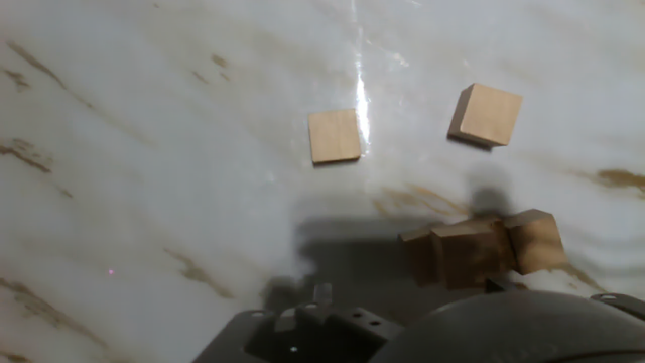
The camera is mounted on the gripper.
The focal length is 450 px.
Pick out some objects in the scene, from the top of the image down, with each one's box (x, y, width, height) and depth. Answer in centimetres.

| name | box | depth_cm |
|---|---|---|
| wooden cube | [448, 84, 74, 63] | 26.9 |
| wooden cube | [308, 109, 53, 55] | 27.3 |
| wooden cube | [504, 209, 64, 66] | 27.0 |
| wooden cube | [431, 220, 76, 69] | 25.1 |
| wooden cube | [398, 225, 40, 62] | 27.3 |

